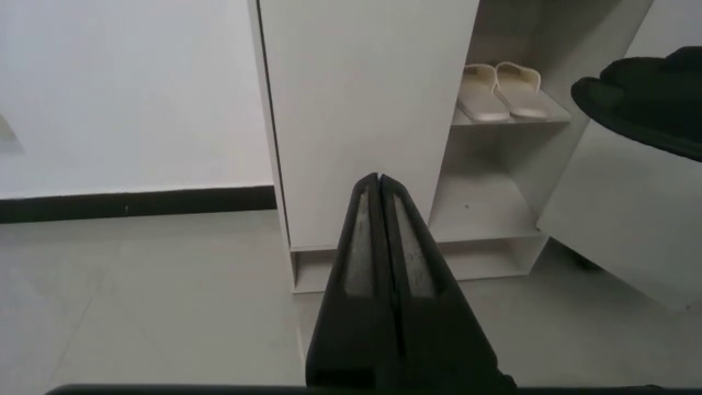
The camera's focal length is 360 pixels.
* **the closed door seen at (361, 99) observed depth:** 479 mm.
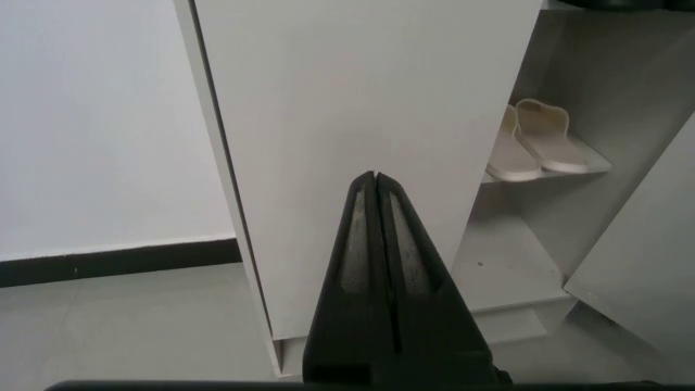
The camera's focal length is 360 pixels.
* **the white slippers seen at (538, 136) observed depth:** 526 mm.
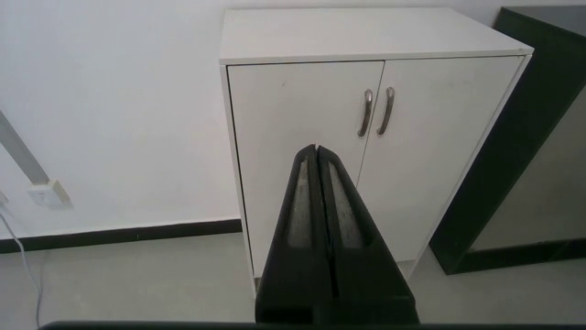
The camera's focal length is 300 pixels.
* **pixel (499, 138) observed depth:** 740 mm.
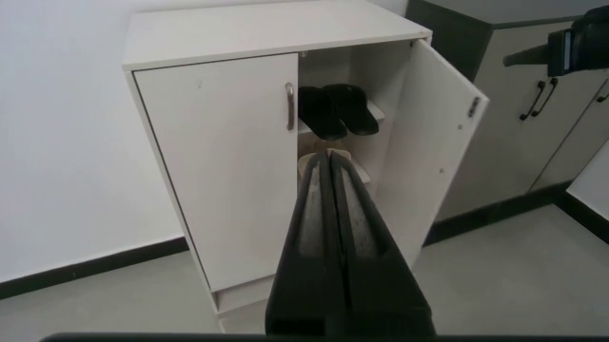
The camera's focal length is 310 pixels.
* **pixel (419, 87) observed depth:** 624 mm.
